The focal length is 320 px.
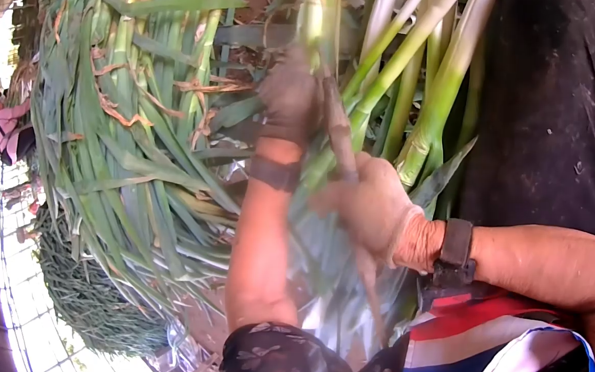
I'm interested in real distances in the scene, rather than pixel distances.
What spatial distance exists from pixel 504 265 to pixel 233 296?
0.288m

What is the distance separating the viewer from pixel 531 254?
201 mm

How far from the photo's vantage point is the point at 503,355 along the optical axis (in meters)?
0.161

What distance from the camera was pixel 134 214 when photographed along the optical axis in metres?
0.498

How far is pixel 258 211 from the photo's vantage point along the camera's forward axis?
36.9cm

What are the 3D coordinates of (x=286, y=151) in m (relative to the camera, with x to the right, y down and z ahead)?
(-0.012, -0.039, 0.357)

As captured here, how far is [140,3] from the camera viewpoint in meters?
0.398

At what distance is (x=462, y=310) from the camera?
0.903ft

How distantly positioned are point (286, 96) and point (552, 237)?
1.022ft

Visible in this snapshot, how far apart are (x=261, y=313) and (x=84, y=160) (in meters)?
0.408

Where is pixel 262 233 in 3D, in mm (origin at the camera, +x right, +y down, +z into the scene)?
(-42, 55, 367)

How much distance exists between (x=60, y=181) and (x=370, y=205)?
1.844 feet

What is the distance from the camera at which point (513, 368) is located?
0.155 meters

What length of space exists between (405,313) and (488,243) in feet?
0.688

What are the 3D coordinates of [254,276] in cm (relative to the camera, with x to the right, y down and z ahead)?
(-5.1, 10.5, 35.7)

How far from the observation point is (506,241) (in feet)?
0.703

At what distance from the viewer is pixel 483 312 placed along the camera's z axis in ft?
0.821
